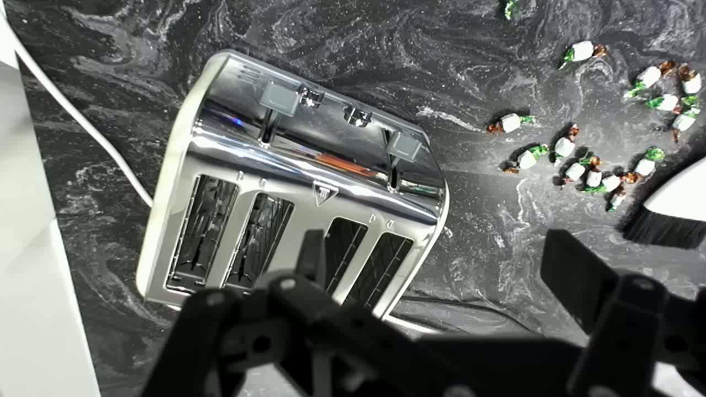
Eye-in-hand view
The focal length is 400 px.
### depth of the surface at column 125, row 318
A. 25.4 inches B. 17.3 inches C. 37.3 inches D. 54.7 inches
A.

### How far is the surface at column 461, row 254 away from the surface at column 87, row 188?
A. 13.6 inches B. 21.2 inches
B.

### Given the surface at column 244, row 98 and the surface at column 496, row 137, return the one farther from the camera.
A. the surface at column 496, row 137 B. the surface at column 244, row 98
A.

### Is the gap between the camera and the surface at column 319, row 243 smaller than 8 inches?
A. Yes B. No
A.

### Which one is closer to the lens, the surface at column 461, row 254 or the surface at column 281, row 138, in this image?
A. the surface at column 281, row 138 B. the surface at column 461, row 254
A.

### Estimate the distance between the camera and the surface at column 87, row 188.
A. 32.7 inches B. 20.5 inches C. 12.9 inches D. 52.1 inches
B.

